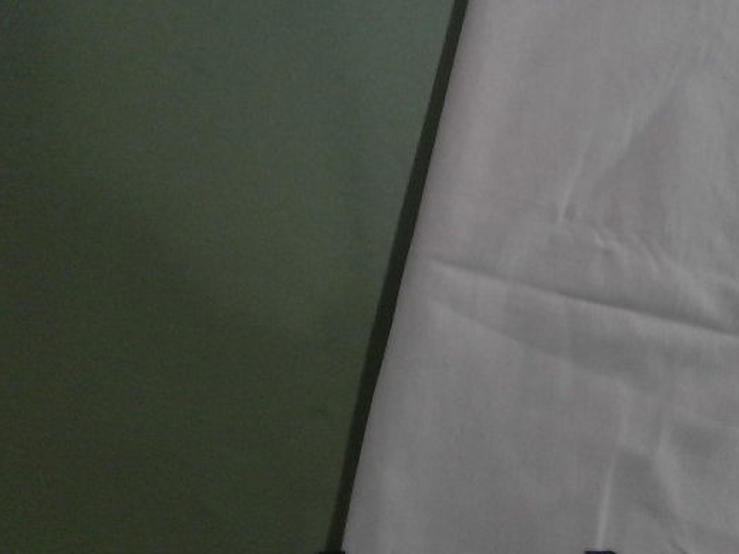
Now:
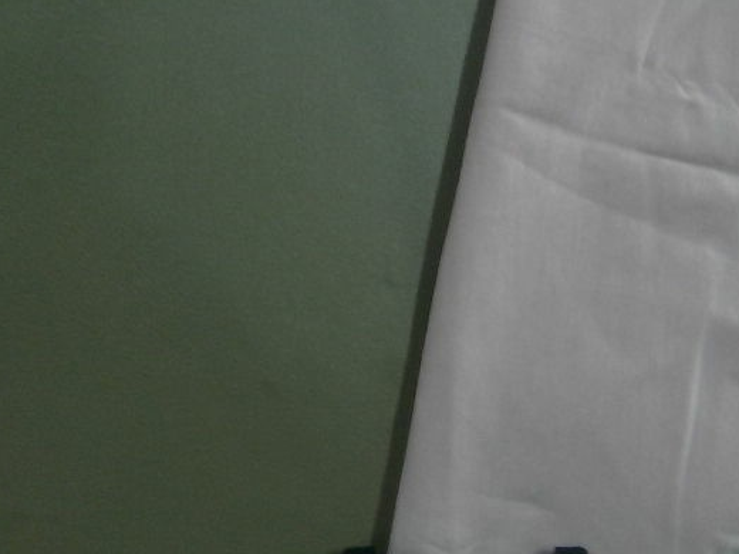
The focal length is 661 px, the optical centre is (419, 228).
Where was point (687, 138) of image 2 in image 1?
[601, 283]
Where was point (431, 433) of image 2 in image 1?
out of view
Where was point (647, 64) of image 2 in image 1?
[566, 216]
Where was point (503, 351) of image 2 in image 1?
[428, 483]
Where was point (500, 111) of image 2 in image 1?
[431, 263]
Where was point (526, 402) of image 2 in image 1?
[448, 530]
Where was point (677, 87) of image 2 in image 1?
[593, 237]
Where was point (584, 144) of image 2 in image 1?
[508, 290]
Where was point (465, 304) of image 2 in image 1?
[394, 439]
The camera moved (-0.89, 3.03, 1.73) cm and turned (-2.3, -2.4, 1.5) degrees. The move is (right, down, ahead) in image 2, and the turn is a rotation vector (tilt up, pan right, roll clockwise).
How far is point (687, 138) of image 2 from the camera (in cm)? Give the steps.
Match in image 1: (601, 283)
Lens distortion: small
Corrected for the turn = (601, 283) rotated by (2.3, 2.4, -1.5) degrees = (632, 252)
Disparity in y = 252 − 138 = 114 px
Pixels from centre = 252 − 228 = 24 px
Depth = (focal length × move down − pixels from centre × move ahead) / disparity = (661 × 3.03 − 24 × 1.73) / 114 = (2002.83 − 41.52) / 114 = 1961.31 / 114 = 17.2 cm
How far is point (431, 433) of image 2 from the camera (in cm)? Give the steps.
Match in image 1: out of view, so can't triangulate
Depth ≈ 15.6 cm
